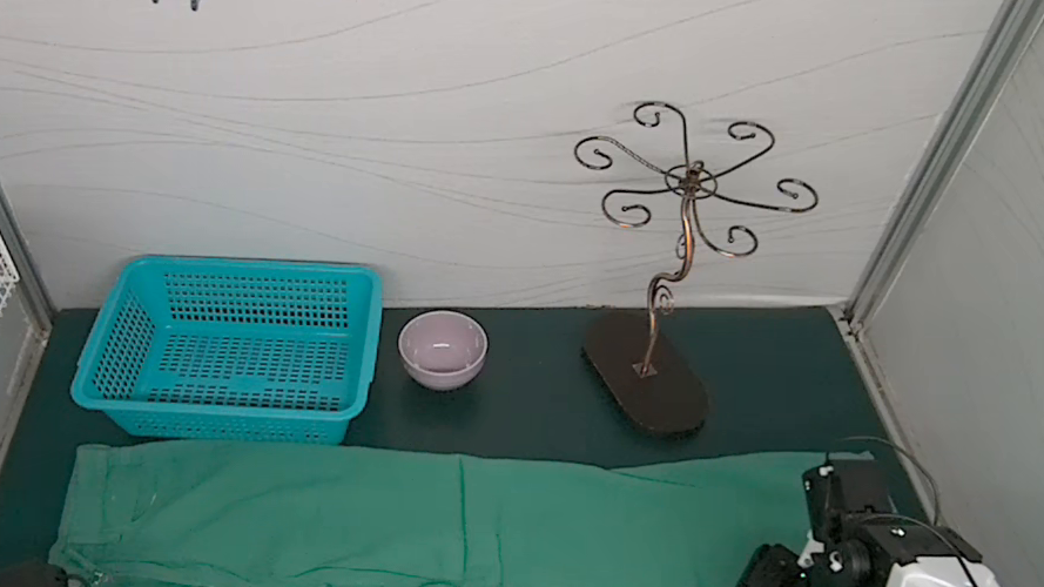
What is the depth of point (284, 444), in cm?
106.6
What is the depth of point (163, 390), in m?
1.140
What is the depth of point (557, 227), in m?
1.157
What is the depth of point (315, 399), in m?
1.132
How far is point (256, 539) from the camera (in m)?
0.993
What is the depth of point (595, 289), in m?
1.239
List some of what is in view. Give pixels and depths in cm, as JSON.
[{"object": "teal plastic basket", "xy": [180, 348], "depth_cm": 119.1}, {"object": "small pink bowl", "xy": [436, 348], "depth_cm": 114.5}, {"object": "dark metal jewelry stand", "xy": [627, 350], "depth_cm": 115.2}]
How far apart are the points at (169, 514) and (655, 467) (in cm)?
58.3
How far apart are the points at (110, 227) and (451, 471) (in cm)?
55.9
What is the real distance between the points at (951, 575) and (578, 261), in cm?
71.3
